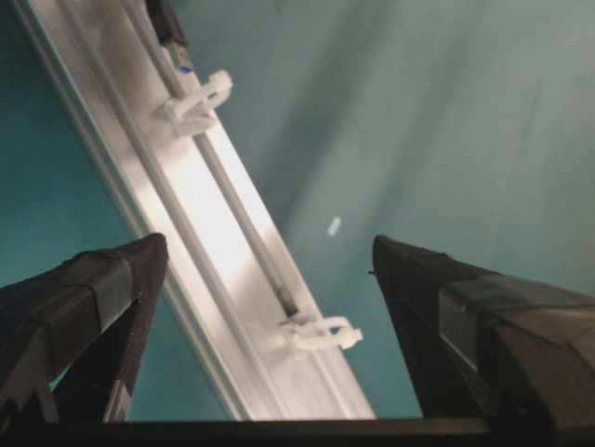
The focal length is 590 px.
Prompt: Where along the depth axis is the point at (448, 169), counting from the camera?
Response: Close to 41.1 cm.

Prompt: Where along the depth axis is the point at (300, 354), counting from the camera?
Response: Close to 28.5 cm.

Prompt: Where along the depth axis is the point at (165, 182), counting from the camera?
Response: Close to 27.6 cm.

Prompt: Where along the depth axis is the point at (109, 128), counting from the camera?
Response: Close to 27.0 cm.

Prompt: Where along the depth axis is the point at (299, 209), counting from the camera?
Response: Close to 34.5 cm.

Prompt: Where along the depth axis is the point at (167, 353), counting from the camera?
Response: Close to 28.9 cm.

